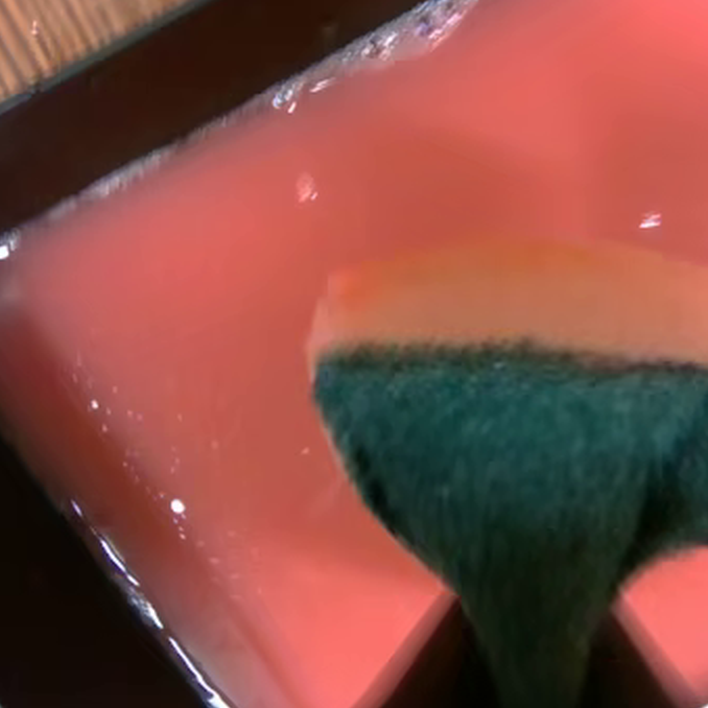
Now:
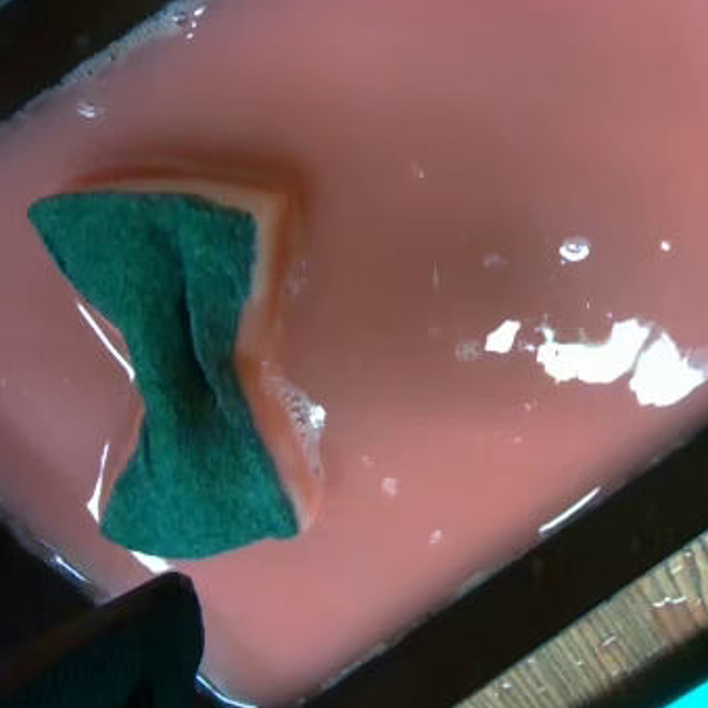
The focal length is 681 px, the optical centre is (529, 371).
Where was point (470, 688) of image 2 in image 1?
out of view
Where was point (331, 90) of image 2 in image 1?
[588, 118]
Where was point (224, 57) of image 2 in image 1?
[473, 68]
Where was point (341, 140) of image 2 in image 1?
[590, 179]
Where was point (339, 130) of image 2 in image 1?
[589, 166]
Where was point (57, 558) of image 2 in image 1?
[171, 640]
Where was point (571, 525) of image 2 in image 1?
out of view
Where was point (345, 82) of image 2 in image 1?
[607, 110]
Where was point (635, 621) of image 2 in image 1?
out of view
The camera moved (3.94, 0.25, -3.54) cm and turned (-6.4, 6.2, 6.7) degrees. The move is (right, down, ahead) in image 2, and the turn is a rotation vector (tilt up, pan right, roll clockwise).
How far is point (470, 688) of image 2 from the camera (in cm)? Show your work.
Match in image 1: out of view, so can't triangulate
Depth ~ 18.9 cm
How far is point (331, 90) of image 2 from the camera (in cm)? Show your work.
Match in image 1: (588, 118)
Lens distortion: small
Corrected for the turn = (588, 118) rotated by (6.4, -6.2, -6.7) degrees = (479, 27)
Parallax in x = 479 - 331 = 148 px
Pixels from centre = 479 - 529 = -50 px
Depth = (focal length * move right - pixels from centre * move ahead) / parallax = (681 * 3.94 - (-50) * (-3.54)) / 148 = (2683.14 - 177) / 148 = 2506.14 / 148 = 16.9 cm
